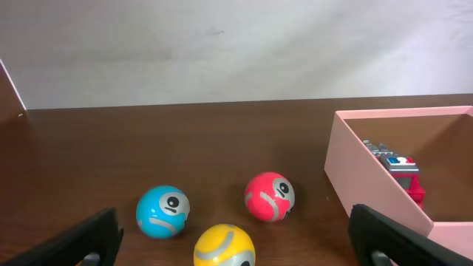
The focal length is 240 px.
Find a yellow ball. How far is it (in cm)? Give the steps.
Location: (224, 248)
Edges: (195, 245), (253, 245)
Span in the image = 253 - 195 = 58 px
True span ~ 5.3 cm
Depth = focal length * true span / span in the image = 240 * 5.3 / 58 = 21.9 cm
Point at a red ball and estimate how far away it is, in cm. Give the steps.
Location: (270, 196)
Edges: (244, 196), (294, 196)
Span in the image = 294 - 244 = 50 px
True span ~ 5.7 cm
Depth = focal length * true span / span in the image = 240 * 5.7 / 50 = 27.4 cm
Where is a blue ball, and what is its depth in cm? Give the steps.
Location: (163, 209)
Edges: (153, 237), (170, 186)
Span in the image = sqrt((170 - 153)**2 + (237 - 186)**2) = 54 px
True span ~ 5.6 cm
Depth = focal length * true span / span in the image = 240 * 5.6 / 54 = 24.9 cm
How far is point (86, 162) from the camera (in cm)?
42.0
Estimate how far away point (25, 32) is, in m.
0.535
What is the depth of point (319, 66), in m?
0.581
